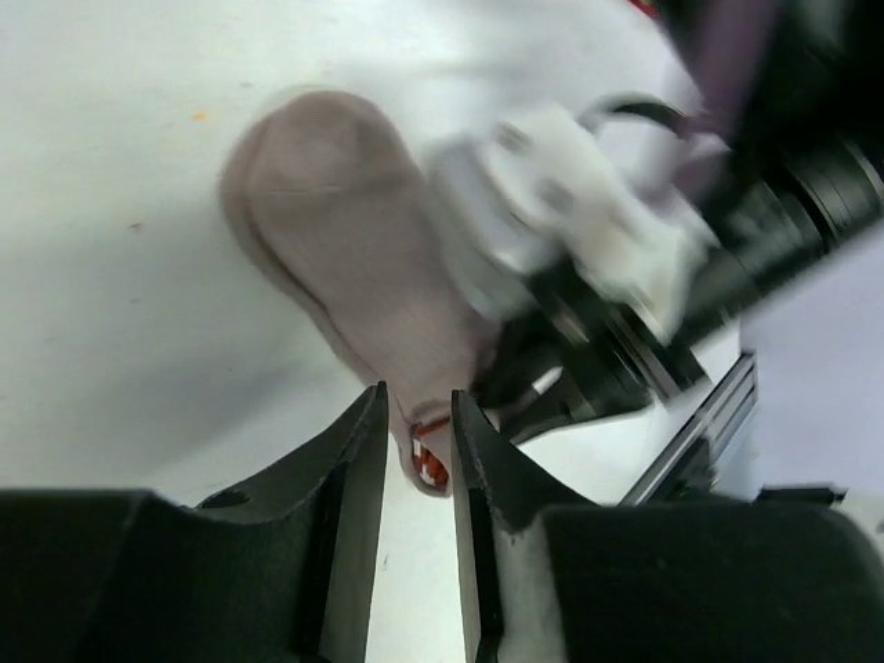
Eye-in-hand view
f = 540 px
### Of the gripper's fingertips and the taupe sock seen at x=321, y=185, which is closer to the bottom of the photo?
the gripper's fingertips

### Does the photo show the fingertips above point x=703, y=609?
yes

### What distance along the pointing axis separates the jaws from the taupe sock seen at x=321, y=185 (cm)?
roughly 10.0 centimeters

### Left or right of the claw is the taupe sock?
left

